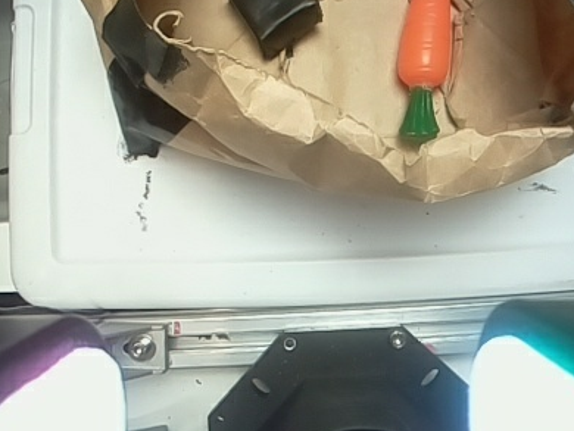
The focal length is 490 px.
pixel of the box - column 271, row 5
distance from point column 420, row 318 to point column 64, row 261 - 0.22 m
